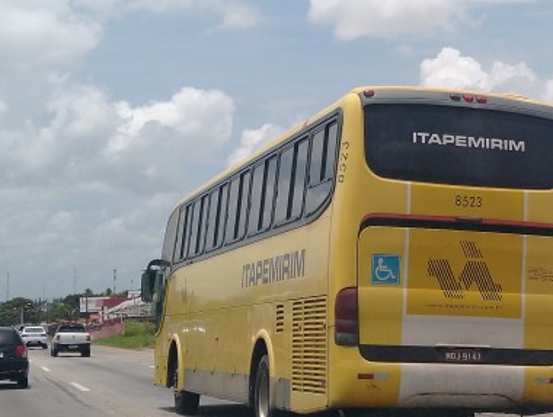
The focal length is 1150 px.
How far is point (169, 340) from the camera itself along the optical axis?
2196 cm

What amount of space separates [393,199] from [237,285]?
485cm

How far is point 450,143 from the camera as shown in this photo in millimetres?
12481

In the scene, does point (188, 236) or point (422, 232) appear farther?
point (188, 236)

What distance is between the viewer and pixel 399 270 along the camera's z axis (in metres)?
12.2

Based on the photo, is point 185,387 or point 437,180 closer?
point 437,180

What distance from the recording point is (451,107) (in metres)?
12.6

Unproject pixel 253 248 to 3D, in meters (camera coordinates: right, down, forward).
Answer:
(-0.31, 0.55, 15.77)

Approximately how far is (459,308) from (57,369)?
31794 millimetres

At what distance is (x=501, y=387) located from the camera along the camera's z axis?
40.4ft

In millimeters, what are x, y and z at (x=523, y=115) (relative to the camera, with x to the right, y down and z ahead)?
(2774, -1038, 12819)

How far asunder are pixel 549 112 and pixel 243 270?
17.2 ft

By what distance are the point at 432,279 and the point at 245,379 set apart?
167 inches

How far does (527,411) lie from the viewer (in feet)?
41.4

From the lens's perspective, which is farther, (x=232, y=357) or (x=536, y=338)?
(x=232, y=357)

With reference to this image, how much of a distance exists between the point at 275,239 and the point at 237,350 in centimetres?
232

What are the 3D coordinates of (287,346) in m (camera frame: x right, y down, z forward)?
(0.13, 1.62, 13.64)

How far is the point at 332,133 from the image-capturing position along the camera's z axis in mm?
12746

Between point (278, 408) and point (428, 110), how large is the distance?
4.06m

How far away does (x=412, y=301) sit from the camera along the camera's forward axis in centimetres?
1217

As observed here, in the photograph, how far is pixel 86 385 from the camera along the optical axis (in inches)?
1193

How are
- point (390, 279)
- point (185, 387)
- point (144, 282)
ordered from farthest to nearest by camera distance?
point (144, 282) > point (185, 387) > point (390, 279)

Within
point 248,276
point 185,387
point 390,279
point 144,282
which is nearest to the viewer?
point 390,279
